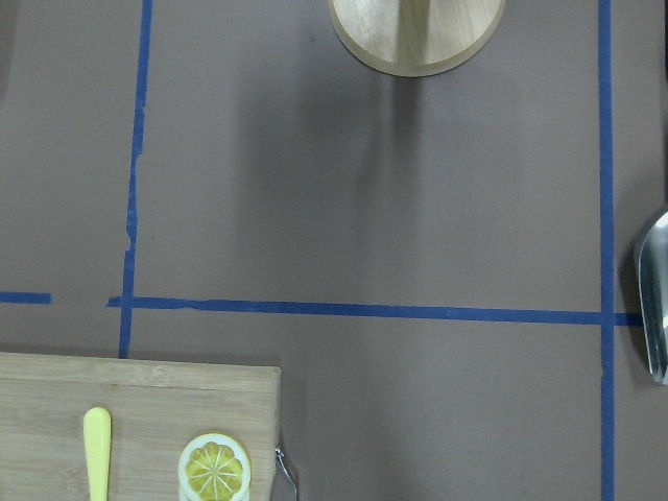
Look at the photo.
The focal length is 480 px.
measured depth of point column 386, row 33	40.8 centimetres
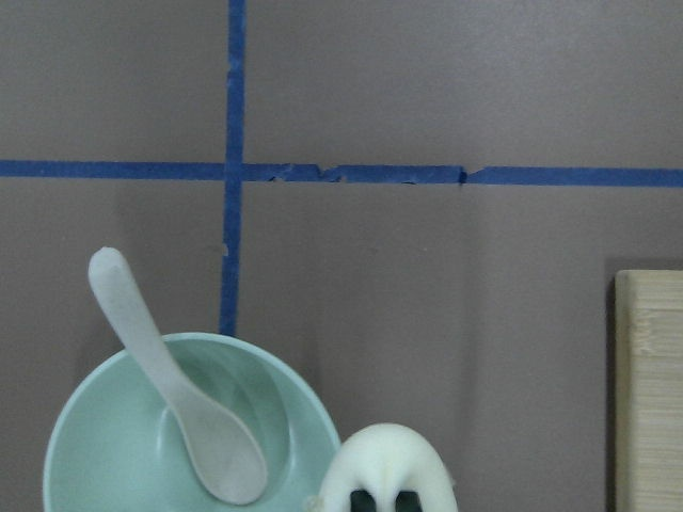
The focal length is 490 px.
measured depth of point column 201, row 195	27.9 centimetres
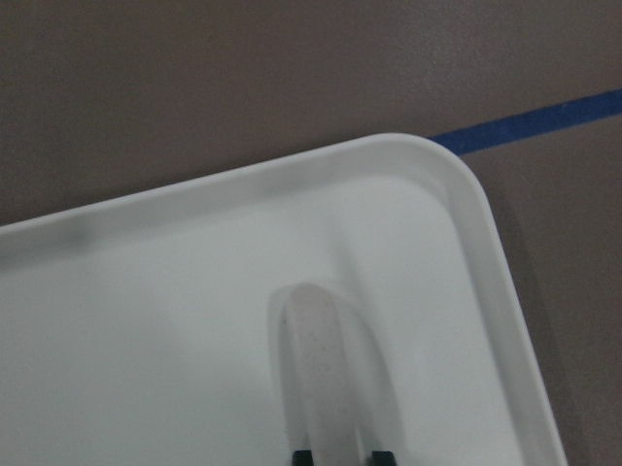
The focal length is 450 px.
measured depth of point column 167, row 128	17.2 centimetres
